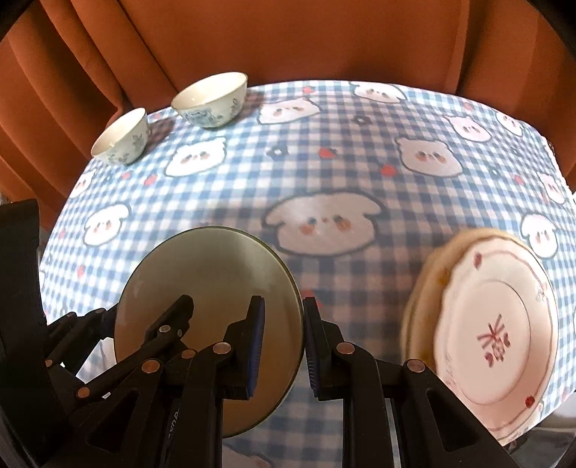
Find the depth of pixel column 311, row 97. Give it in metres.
It's 0.36m away.
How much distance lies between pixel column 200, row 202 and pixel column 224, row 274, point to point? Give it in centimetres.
That's roughly 15cm.
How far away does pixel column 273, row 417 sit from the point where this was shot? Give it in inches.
Roughly 6in from the viewpoint.
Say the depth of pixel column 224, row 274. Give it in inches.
Roughly 6in from the viewpoint.
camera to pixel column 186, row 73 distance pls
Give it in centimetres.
Pixel column 186, row 73 sits about 36cm away.
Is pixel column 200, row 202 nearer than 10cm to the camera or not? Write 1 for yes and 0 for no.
0
